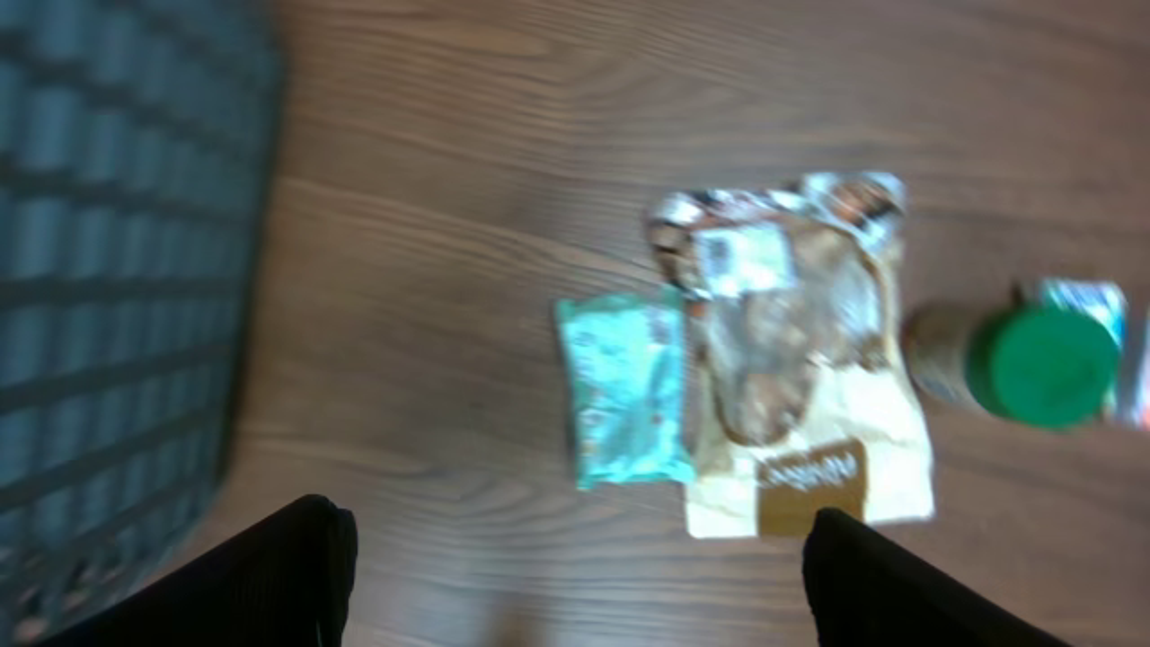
Guess how far the pale green packet seen at (620, 329) is from the lens.
~35.9 cm

To grasp the pale green packet seen at (620, 329), what opening width is needed?
~6.9 cm

how long the pale green packet seen at (620, 329) is?
~11.4 cm

